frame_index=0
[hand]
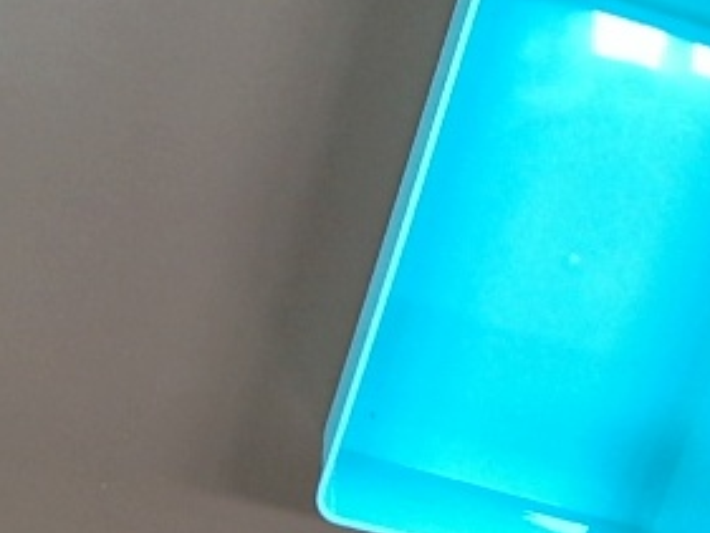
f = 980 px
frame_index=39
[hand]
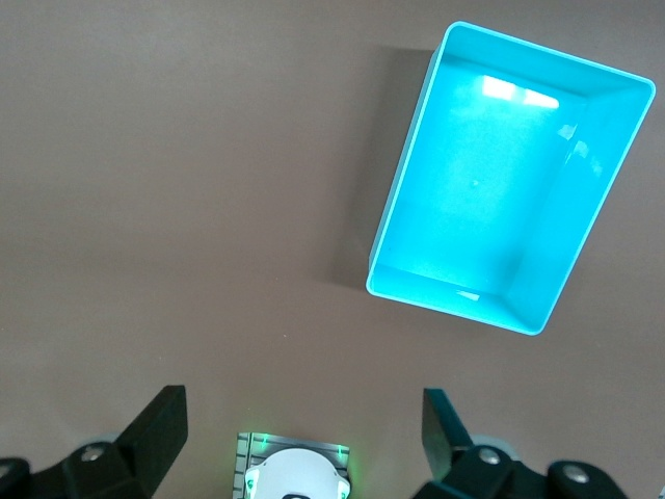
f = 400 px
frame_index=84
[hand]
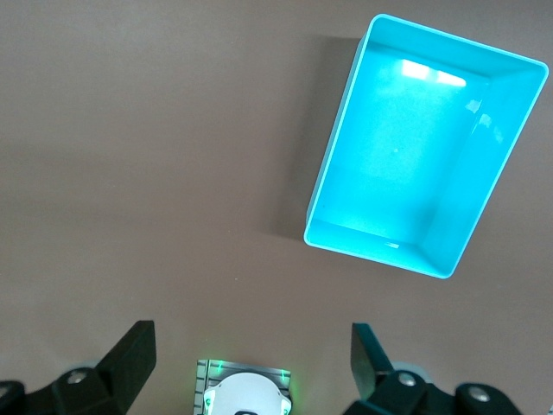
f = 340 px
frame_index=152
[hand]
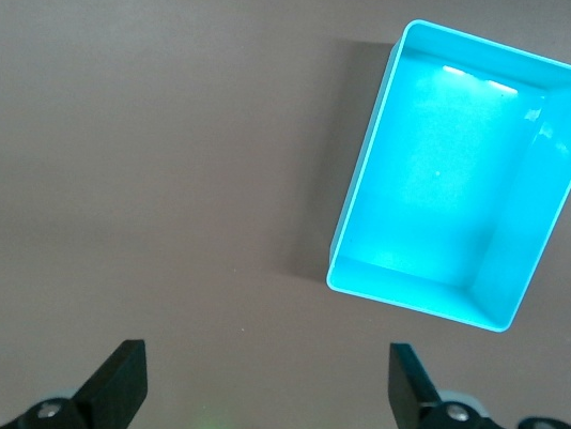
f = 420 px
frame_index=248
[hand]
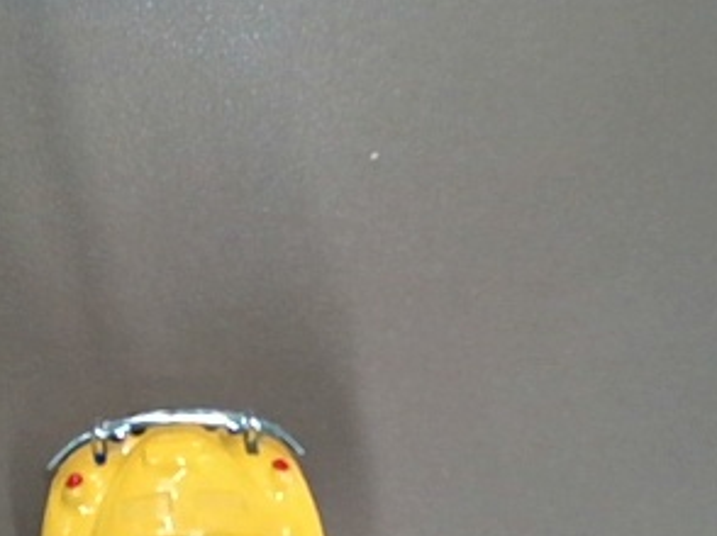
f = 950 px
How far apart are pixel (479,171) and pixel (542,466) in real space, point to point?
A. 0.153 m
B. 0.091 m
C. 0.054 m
C.
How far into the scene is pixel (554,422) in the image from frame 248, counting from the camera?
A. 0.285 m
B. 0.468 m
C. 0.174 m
C.
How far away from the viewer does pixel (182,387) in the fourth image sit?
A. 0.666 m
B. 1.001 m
A.
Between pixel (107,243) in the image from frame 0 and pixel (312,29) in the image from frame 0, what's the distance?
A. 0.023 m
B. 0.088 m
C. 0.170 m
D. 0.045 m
C.
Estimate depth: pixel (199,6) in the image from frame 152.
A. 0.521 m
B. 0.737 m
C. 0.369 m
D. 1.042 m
A.
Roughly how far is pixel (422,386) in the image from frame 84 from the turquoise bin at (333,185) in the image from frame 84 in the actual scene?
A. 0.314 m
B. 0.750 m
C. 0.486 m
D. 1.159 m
C.
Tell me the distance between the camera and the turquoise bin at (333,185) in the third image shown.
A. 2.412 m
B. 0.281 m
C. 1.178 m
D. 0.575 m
D.
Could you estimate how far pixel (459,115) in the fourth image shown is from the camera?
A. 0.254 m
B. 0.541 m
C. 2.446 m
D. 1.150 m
B.
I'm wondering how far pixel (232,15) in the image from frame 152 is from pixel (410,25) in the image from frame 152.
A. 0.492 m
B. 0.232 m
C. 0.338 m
B.
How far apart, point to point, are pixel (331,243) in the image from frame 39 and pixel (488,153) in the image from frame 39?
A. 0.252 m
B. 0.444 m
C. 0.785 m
A.
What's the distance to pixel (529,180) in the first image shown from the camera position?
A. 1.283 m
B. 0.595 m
B.
